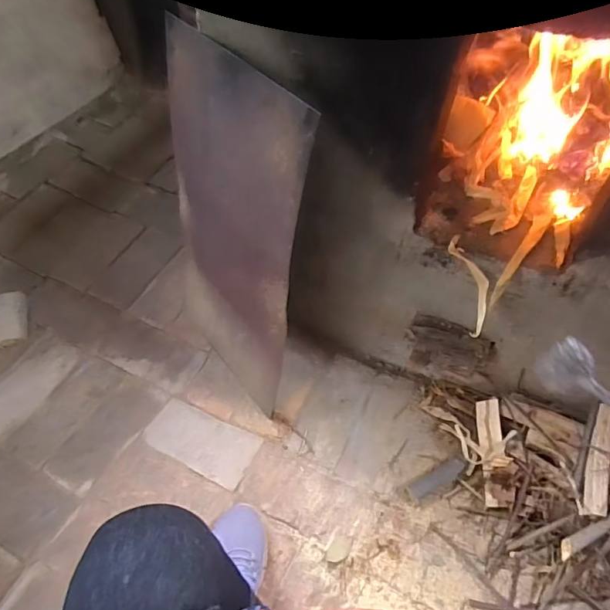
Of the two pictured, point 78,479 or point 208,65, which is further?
point 78,479

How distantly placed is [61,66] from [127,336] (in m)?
0.893

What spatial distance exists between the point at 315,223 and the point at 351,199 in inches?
3.37

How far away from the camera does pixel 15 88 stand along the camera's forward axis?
1286 millimetres

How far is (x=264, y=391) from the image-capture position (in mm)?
863

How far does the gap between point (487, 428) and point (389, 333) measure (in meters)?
0.235

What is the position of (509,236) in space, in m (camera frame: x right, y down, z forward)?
(0.293, -0.098, 0.670)

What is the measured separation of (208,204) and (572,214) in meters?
0.549

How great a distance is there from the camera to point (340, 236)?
29.81 inches

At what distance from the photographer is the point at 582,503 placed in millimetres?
673

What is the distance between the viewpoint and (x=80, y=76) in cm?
140.2

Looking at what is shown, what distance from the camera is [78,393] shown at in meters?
0.939

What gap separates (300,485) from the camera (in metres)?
0.808

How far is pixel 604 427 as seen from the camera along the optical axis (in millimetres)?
705

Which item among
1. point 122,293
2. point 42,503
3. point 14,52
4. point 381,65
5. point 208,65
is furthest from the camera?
point 14,52

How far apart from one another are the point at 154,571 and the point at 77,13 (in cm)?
158.7

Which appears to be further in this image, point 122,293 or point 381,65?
point 122,293

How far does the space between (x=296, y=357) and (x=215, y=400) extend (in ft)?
0.611

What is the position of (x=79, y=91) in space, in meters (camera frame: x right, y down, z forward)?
(-0.688, -0.650, 1.414)

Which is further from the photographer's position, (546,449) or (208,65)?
(546,449)

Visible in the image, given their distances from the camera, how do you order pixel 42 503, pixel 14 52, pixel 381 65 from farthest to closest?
1. pixel 14 52
2. pixel 42 503
3. pixel 381 65

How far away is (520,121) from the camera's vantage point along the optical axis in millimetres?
734

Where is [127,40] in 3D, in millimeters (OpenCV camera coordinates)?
(-551, -819, 1441)
